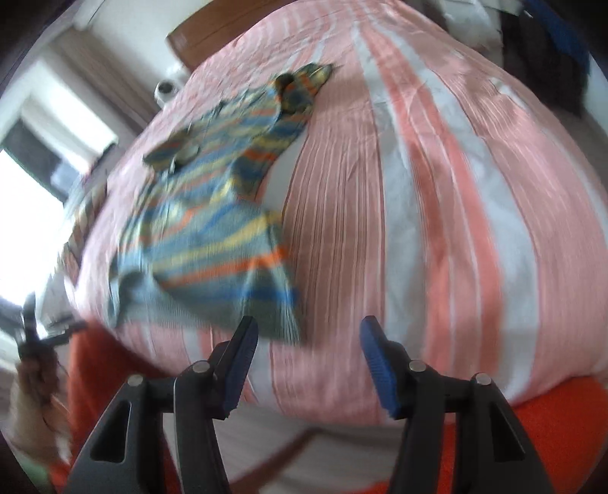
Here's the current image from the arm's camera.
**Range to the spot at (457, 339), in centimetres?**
About 11.3 cm

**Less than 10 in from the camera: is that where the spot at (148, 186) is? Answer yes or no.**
No

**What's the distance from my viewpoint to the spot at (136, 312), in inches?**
About 10.6 in

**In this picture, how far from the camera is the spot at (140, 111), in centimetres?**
About 153.0 cm

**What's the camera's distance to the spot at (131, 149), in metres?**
About 0.874 m

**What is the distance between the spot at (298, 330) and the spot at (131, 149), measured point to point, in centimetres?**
About 134.2 cm

